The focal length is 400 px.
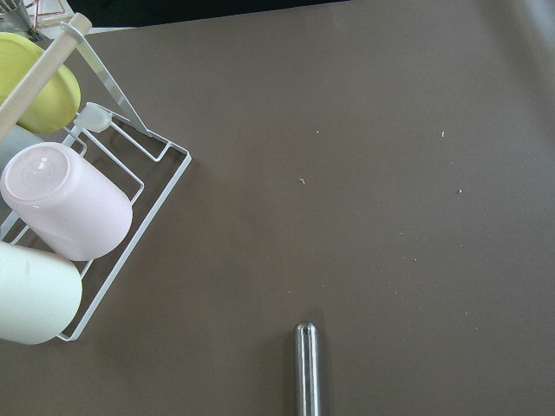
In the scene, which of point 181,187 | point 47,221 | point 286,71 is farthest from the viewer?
point 286,71

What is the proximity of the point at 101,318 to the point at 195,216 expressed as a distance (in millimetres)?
139

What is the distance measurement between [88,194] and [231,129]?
21.0 cm

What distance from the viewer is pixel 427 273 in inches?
16.83

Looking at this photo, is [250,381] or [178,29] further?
[178,29]

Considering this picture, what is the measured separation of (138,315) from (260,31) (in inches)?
14.34

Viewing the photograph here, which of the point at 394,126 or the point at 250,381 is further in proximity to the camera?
the point at 394,126

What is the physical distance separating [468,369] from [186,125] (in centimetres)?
39.8

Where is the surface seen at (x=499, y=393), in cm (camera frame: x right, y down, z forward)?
(21.8, 18.0, 39.6)

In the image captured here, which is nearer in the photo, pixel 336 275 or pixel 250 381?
pixel 250 381

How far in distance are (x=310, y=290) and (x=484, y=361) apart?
7.39 inches

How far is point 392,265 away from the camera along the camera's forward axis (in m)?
0.43

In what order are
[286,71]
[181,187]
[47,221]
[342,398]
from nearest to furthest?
[47,221] < [342,398] < [181,187] < [286,71]

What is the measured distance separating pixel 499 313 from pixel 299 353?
0.21 m

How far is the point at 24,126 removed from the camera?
0.36 m

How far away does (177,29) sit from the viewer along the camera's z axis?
1.647ft

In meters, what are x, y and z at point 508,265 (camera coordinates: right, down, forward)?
(0.247, 0.059, 0.432)

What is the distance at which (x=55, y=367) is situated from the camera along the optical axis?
15.51 inches

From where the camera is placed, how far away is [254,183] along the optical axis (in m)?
0.45

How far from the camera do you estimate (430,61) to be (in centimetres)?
49.8

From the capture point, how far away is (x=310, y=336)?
0.40 metres

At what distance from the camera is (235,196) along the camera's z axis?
446 mm

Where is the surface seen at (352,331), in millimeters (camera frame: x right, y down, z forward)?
(76, 123, 410)
